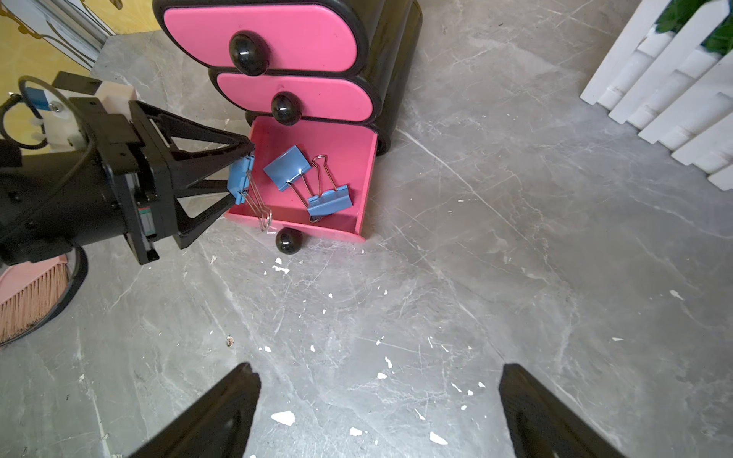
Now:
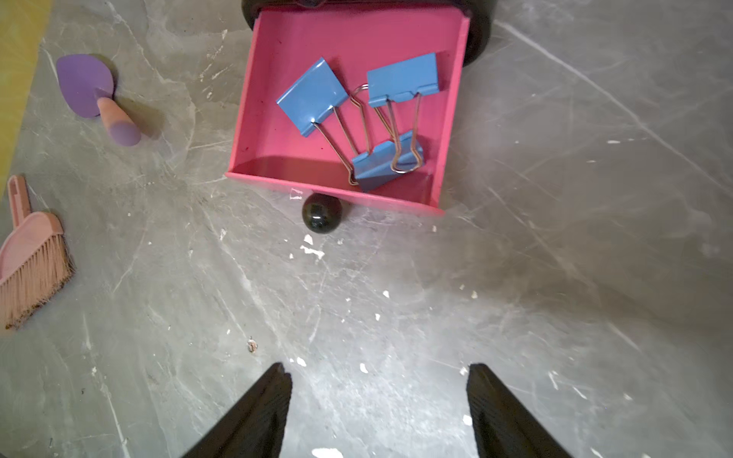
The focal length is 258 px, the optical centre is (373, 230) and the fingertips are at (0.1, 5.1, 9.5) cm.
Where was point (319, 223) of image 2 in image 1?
[286, 247]
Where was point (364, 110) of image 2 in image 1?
[319, 170]
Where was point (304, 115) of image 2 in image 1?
[281, 178]
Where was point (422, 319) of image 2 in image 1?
[353, 311]
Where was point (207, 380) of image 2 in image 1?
[189, 372]
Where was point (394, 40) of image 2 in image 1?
[339, 136]
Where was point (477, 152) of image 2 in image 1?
[389, 204]
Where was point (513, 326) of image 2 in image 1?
[408, 310]
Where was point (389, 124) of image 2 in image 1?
[333, 180]
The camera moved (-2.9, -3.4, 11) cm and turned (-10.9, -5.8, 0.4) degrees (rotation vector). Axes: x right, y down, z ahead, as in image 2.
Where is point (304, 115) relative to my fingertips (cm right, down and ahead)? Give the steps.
In image 1: (281, 178)
Lens distortion: small
Corrected for the turn = (281, 178) rotated by (10.9, 5.8, -0.4) degrees = (305, 127)
Parallax in y = 127 - 115 = 12 px
Pixels from centre = 127 - 230 = -103 px
Depth = (focal length * move down - pixels from centre * move ahead) / parallax = (258 * (-3.4) - (-103) * 11) / 12 = (-877.2 - (-1133)) / 12 = 255.8 / 12 = 21.3 cm
Right of the camera: about -5.8 cm
Down from the camera: about -8.9 cm
Offset = (right, down, depth) - fingertips = (-5.8, -8.9, 21.3) - (0.1, 5.1, 9.5) = (-5.9, -14.0, 11.8) cm
If I closed now, would that point be between the fingertips? no
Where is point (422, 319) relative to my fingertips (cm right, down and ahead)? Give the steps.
In image 1: (353, 311)
Lens distortion: small
Corrected for the turn = (353, 311) rotated by (10.9, 5.8, -0.4) degrees = (380, 259)
Parallax in y = 259 - 319 = -60 px
Pixels from centre = 259 - 230 = 29 px
Depth = (focal length * move down - pixels from centre * move ahead) / parallax = (258 * (-3.4) - 29 * 11) / (-60) = (-877.2 - 319) / (-60) = -1196.2 / (-60) = 19.9 cm
Right of the camera: about 3.7 cm
Down from the camera: about 6.5 cm
Offset = (right, down, depth) - fingertips = (3.7, 6.5, 19.9) - (0.1, 5.1, 9.5) = (3.6, 1.4, 10.4) cm
If I closed now, would that point be between the fingertips? no
